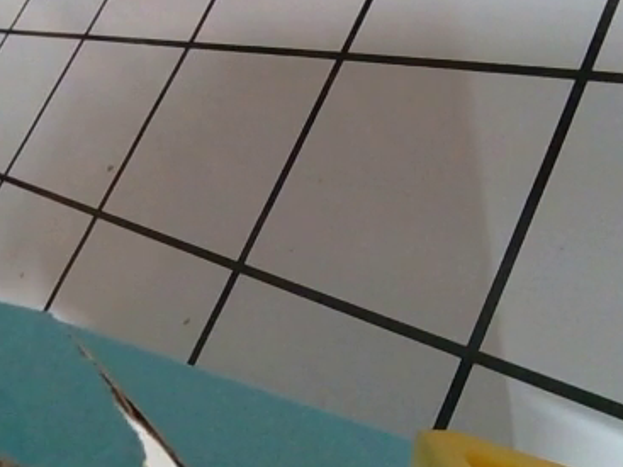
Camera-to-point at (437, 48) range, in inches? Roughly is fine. 10 inches.
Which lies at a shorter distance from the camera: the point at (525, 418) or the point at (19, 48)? The point at (525, 418).
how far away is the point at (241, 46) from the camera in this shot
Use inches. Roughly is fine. 13 inches.
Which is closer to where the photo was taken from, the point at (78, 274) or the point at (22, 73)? The point at (78, 274).
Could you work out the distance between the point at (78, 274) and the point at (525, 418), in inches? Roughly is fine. 8 inches.
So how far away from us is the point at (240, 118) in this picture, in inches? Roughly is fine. 12 inches.
